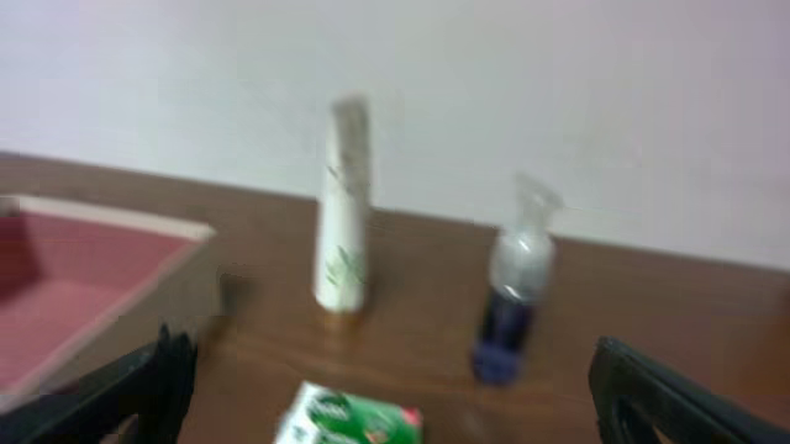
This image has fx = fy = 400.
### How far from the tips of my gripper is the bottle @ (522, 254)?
22.4 centimeters

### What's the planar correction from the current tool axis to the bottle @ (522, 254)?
9.6 centimeters right, 7.5 centimeters down

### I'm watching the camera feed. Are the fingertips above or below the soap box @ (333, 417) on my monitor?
above

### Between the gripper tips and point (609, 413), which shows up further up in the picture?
the gripper tips

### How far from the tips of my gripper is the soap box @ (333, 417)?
19.4 centimeters

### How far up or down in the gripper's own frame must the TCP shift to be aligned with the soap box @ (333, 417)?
15.4 centimeters down

